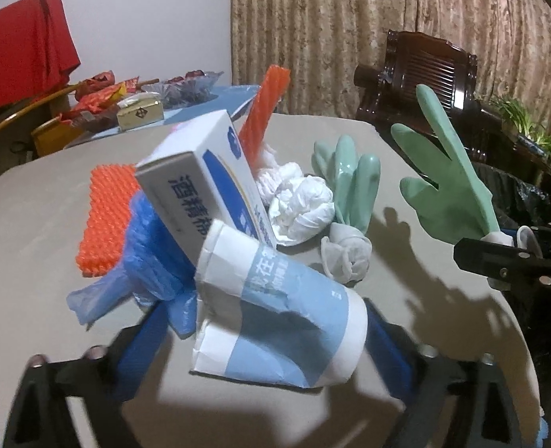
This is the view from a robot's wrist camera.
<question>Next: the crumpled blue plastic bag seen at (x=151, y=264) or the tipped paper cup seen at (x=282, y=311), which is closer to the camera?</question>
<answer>The tipped paper cup</answer>
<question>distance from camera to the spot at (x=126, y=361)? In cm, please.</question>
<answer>~6.1 cm</answer>
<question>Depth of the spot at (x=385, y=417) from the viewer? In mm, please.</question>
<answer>~91 mm</answer>
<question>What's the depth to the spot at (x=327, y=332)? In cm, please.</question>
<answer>~8.6 cm</answer>
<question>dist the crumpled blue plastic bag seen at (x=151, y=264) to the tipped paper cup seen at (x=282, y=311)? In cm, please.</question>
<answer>~8.0 cm</answer>
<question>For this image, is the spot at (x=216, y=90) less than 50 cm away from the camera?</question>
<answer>No</answer>
